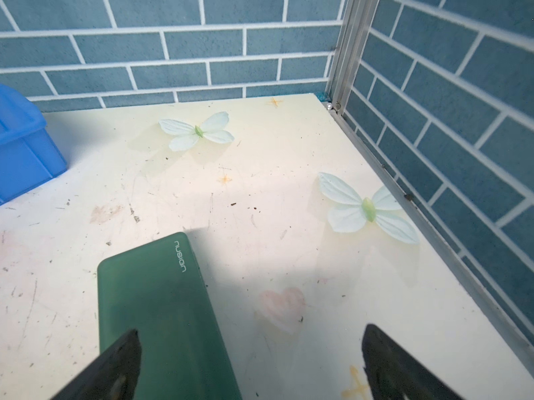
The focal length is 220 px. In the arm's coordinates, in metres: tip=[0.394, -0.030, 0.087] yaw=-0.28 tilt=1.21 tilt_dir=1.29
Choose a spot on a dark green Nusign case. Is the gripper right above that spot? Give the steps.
Dark green Nusign case: at (152, 290)
Where the gripper would land: (249, 369)
Error right in the image ≈ -0.070 m
Error up in the image ≈ 0.039 m
Image right, in the arm's axes = (cos(yaw), sin(yaw)) = (cos(-0.28), sin(-0.28)) = (0.961, -0.276)
Image up, in the arm's axes = (-sin(yaw), cos(yaw)) = (0.276, 0.961)
Move = error right · image right + error up · image up = -0.070 · (0.961, -0.276) + 0.039 · (0.276, 0.961) = (-0.057, 0.057) m
Target = tip + move = (0.394, -0.030) + (-0.057, 0.057) = (0.337, 0.027) m
Distance to move = √((-0.057)² + 0.057²) = 0.081 m
Lined up (within 0.02 m)? 0.081 ≥ 0.02, so no
